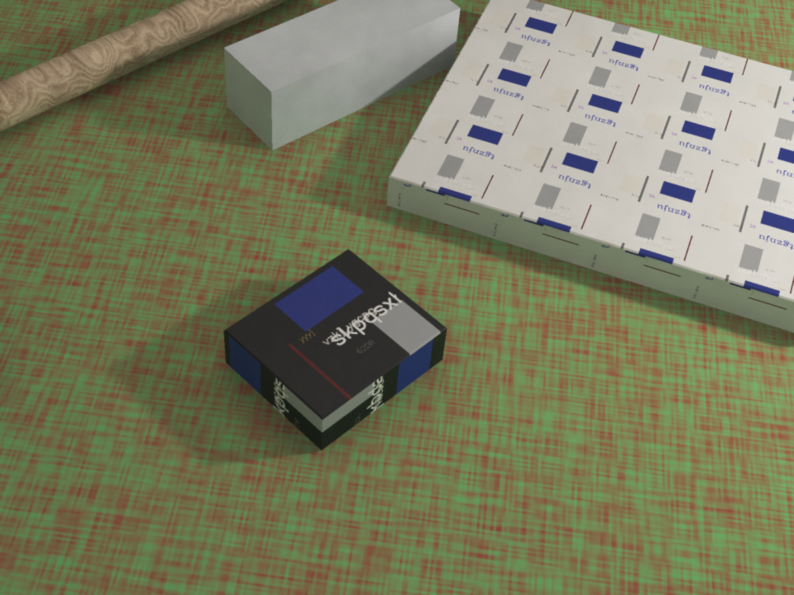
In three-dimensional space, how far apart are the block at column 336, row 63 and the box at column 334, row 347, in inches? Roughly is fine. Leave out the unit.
8
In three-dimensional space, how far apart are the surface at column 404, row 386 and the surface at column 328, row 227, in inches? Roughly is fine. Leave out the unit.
5
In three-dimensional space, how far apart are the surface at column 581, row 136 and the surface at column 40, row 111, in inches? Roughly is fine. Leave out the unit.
12
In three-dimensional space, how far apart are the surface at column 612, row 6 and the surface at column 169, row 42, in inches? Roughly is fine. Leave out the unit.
11
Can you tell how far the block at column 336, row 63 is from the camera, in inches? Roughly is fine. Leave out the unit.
28
